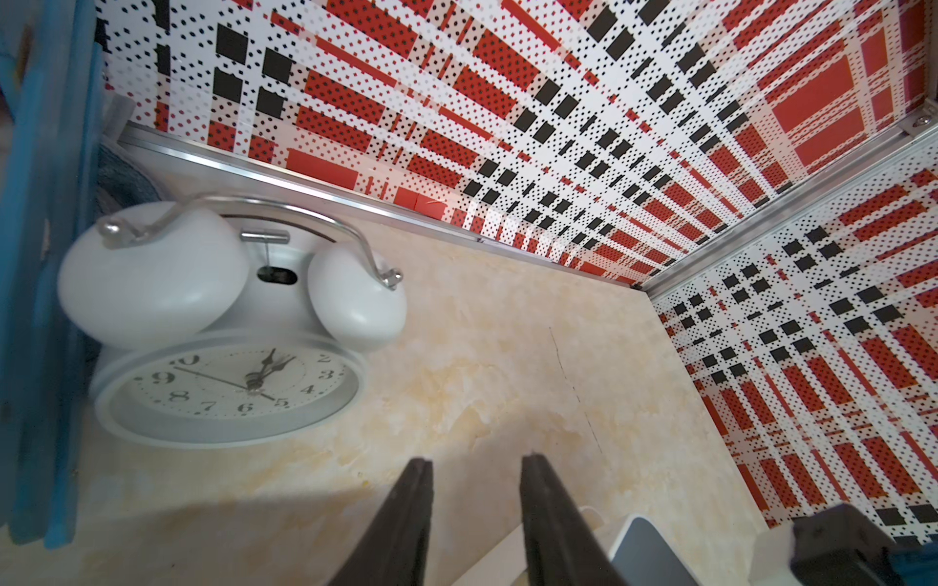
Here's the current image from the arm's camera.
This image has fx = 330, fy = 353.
the white twin-bell alarm clock at [228, 390] offset from gripper (L/R): left 0.119 meters
jaw tips to the white twin-bell alarm clock at [228, 390] forward along the tool axis: 0.059 meters
